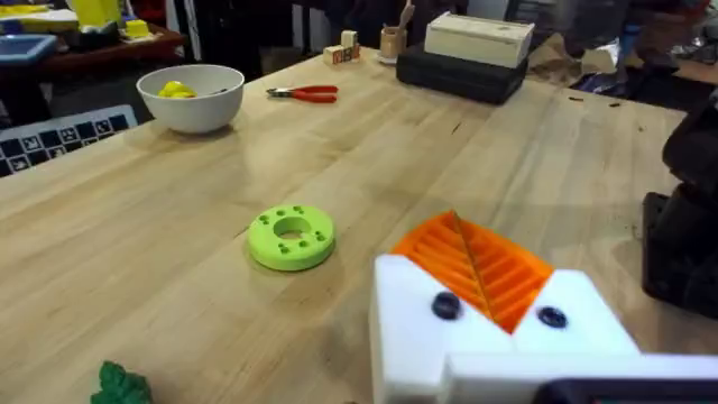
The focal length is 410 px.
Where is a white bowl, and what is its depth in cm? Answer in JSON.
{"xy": [192, 112], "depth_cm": 56.7}
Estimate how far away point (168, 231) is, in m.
0.439
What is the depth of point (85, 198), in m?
0.483
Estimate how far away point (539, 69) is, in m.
0.964
